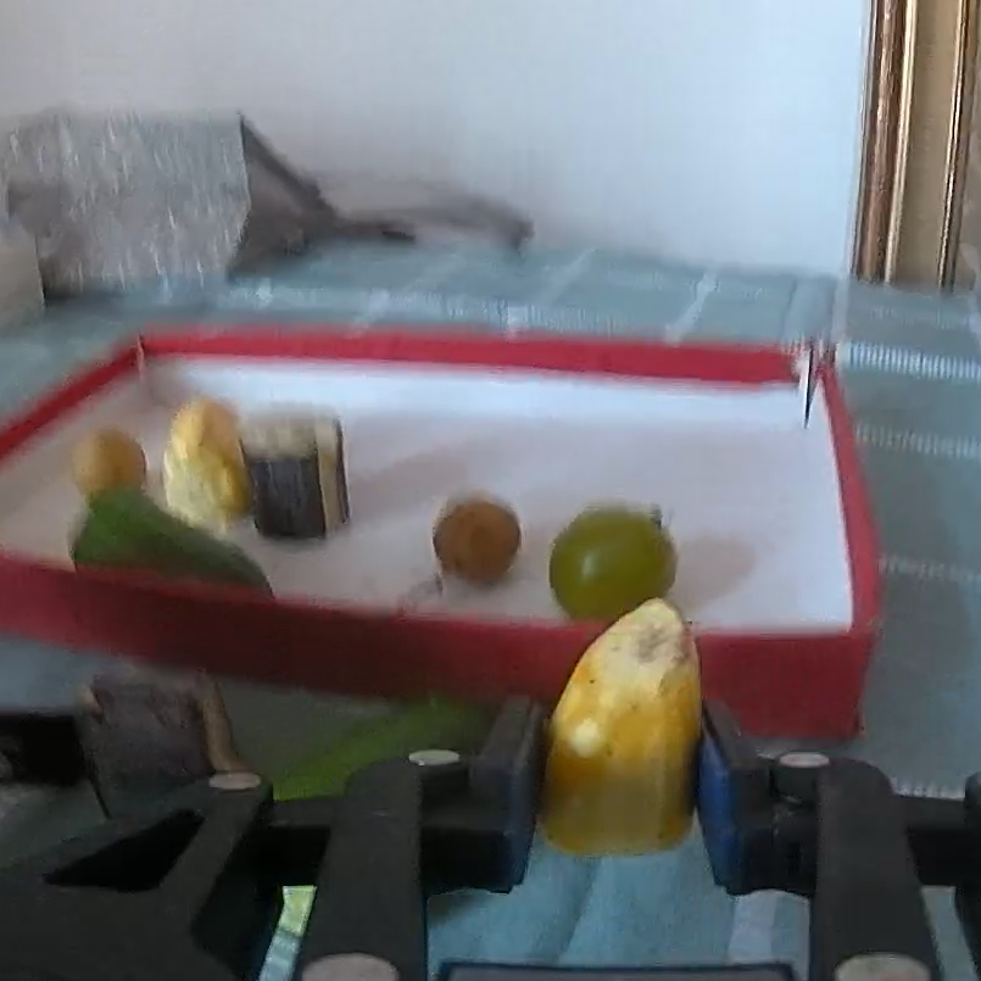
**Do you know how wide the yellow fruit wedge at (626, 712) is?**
0.8 in, roughly.

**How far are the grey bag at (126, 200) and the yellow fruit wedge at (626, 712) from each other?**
Close to 24.4 in.

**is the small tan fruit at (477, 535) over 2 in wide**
No

